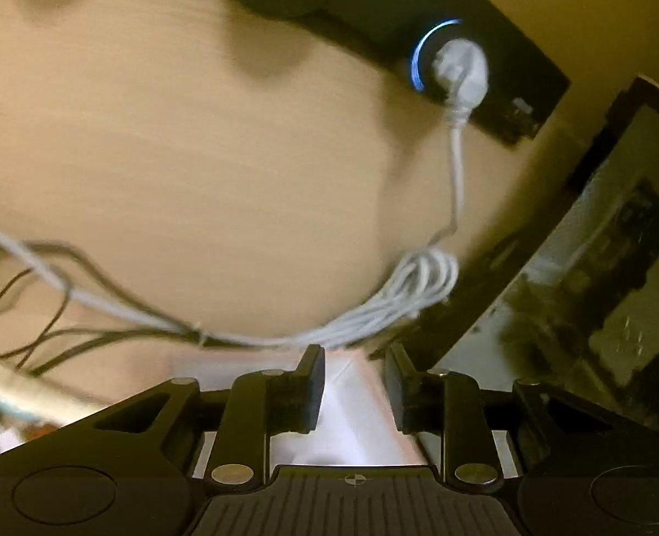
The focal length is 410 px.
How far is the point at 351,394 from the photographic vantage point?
40.8 centimetres

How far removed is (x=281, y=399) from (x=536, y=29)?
13.59 inches

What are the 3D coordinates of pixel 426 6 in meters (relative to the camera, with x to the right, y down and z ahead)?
(0.063, -0.174, 0.232)

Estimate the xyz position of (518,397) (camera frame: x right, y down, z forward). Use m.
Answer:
(0.043, 0.030, 0.085)

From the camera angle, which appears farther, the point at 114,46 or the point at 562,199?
the point at 562,199

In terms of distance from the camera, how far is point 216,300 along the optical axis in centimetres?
37.4

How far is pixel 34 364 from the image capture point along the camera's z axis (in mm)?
279

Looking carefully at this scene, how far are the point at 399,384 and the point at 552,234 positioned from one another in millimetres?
266

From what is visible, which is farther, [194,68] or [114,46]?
[194,68]

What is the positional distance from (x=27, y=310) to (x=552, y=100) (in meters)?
0.512

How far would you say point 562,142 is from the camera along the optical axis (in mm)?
378

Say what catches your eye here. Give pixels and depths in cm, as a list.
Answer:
- pink box (346, 420): 40.2 cm

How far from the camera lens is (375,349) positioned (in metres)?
0.445

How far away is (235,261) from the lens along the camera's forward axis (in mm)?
352

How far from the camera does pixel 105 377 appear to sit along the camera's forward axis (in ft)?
1.038

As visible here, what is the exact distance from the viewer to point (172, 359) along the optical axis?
30.1 cm

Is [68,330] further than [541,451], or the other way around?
[68,330]

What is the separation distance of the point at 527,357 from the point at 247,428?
385 millimetres
